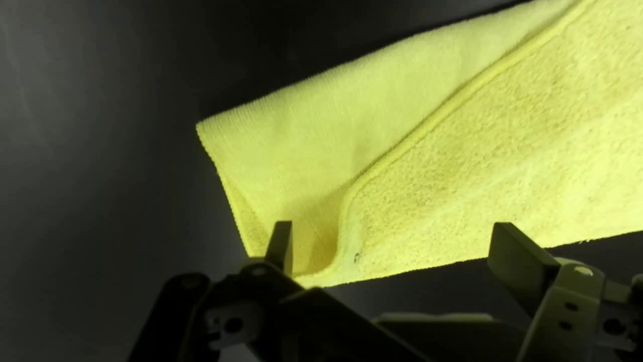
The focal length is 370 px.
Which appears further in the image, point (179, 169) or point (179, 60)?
point (179, 169)

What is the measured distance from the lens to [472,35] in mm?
191

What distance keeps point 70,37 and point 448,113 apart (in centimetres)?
19.6

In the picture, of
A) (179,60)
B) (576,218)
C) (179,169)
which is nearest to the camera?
(179,60)

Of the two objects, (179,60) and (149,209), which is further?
(149,209)

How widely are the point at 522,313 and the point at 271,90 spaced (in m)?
0.275

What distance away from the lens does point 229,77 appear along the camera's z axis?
7.56 inches

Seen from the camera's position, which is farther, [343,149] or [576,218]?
[576,218]

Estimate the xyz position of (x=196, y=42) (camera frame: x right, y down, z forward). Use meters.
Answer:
(-0.063, -0.069, 0.183)

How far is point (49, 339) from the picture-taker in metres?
0.269

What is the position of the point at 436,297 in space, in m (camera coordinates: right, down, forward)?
(0.091, 0.092, 0.295)

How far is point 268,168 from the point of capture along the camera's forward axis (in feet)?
0.691

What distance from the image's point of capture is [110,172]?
211 mm

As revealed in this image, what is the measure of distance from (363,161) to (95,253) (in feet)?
0.594

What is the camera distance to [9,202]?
0.215 m

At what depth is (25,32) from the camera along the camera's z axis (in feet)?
0.574

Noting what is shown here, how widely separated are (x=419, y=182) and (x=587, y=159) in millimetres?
105

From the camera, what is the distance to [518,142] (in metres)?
0.215

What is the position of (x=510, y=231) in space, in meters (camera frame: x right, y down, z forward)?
(0.074, 0.019, 0.146)

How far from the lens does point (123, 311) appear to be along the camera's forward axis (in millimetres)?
263

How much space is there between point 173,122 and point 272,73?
0.200ft

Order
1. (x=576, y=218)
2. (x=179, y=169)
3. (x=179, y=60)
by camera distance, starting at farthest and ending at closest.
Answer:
(x=576, y=218) → (x=179, y=169) → (x=179, y=60)

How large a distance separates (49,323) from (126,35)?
214 mm
